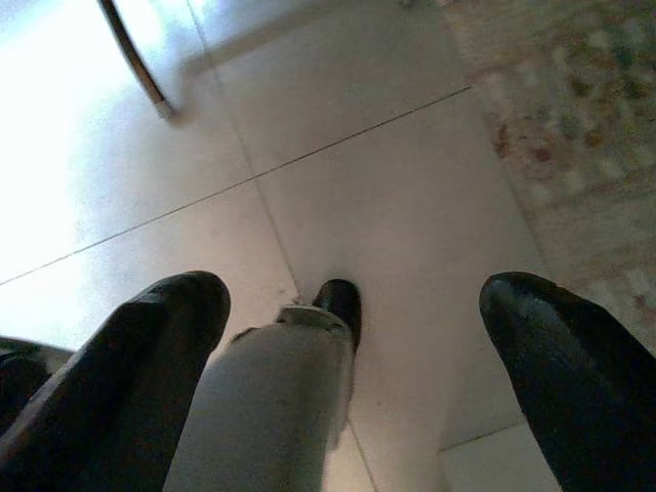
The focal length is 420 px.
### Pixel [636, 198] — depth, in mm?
Roughly 567 mm.

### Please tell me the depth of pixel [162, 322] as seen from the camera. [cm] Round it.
Maybe 7 cm.

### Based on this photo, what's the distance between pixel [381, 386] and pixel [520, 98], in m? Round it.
Around 0.45 m.

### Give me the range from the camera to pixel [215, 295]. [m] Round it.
The depth is 0.10 m.

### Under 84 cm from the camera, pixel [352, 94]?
yes

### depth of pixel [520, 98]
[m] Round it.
Maybe 0.57 m.

